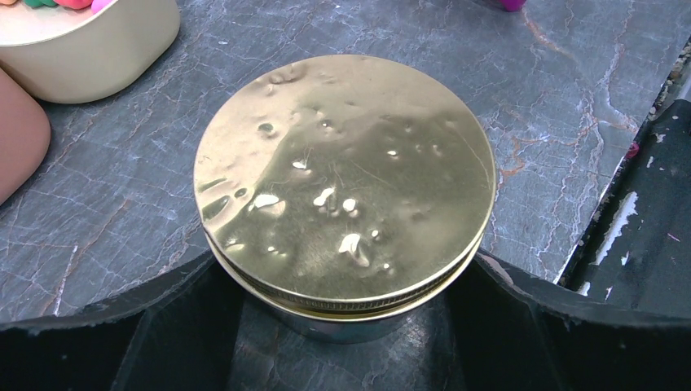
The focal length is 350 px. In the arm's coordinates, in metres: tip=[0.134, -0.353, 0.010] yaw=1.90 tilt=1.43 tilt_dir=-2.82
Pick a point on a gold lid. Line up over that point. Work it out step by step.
Gold lid: at (344, 167)
Going straight down, the gripper lands at: (346, 240)
Gap right in the picture ≈ -0.001 m
Gap up in the picture ≈ -0.008 m, ignoring height (the point only appears above the landing spot because of the viewpoint)
Picture right, in the arm's axes = (cos(yaw), sin(yaw)) = (cos(1.90), sin(1.90)) = (-0.323, 0.946)
Picture up, in the arm's axes = (-sin(yaw), cos(yaw)) = (-0.946, -0.323)
Move = gap right * picture right + gap up * picture up = -0.001 * (-0.323, 0.946) + (-0.008) * (-0.946, -0.323) = (0.008, 0.002) m
Goal = tip + move = (0.134, -0.353) + (0.008, 0.002) = (0.142, -0.351) m
Distance to move = sqrt(0.008^2 + 0.002^2) = 0.008 m
Lined up before moving (within 0.02 m)? 0.008 < 0.02, so yes
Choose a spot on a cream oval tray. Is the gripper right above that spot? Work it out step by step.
Cream oval tray: at (75, 53)
Going straight down, the gripper lands at: (346, 240)
Gap right in the picture ≈ -0.126 m
Gap up in the picture ≈ 0.082 m
Picture right, in the arm's axes = (cos(yaw), sin(yaw)) = (cos(1.90), sin(1.90)) = (-0.323, 0.946)
Picture up, in the arm's axes = (-sin(yaw), cos(yaw)) = (-0.946, -0.323)
Move = gap right * picture right + gap up * picture up = -0.126 * (-0.323, 0.946) + 0.082 * (-0.946, -0.323) = (-0.037, -0.146) m
Goal = tip + move = (0.134, -0.353) + (-0.037, -0.146) = (0.097, -0.499) m
Distance to move = sqrt((-0.037)^2 + (-0.146)^2) = 0.151 m
Lined up (within 0.02 m)? 0.151 >= 0.02, so no
